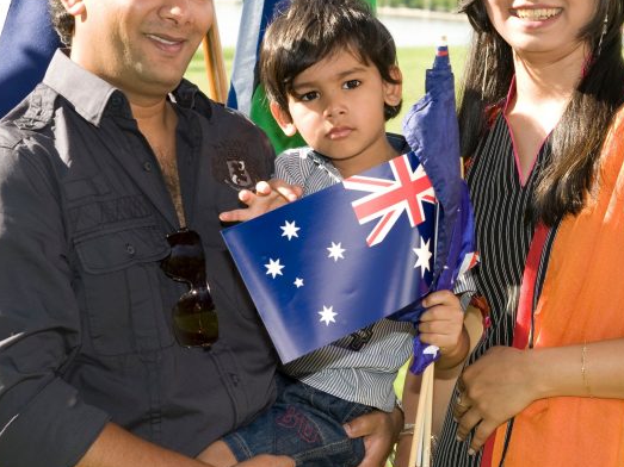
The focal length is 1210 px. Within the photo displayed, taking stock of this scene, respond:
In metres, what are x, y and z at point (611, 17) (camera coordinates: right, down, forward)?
(0.69, -0.50, 2.75)

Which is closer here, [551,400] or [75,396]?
[75,396]

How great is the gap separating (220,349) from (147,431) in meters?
0.22

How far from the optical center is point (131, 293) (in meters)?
2.36

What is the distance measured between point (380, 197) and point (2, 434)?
2.74ft

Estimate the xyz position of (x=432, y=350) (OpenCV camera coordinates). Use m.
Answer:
(0.25, 0.24, 2.48)

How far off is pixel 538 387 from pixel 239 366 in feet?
2.12

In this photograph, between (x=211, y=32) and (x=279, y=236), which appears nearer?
(x=279, y=236)

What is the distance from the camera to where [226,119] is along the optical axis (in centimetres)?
274

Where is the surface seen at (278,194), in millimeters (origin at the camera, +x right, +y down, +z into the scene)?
(-68, -80, 2486)

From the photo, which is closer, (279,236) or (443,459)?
(279,236)

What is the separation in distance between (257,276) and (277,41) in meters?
0.64

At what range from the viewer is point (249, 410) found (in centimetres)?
252

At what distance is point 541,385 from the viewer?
2584mm

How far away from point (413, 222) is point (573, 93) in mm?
597

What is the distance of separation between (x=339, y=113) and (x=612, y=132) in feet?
2.00

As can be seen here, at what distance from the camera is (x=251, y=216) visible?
2.42 metres

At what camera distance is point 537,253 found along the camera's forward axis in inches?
107

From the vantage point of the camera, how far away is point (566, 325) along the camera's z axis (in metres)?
2.67

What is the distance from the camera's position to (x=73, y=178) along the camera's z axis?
2328mm

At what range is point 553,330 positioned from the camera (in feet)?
8.80

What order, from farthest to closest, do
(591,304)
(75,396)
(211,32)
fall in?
(211,32) → (591,304) → (75,396)

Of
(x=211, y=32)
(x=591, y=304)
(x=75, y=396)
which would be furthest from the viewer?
(x=211, y=32)
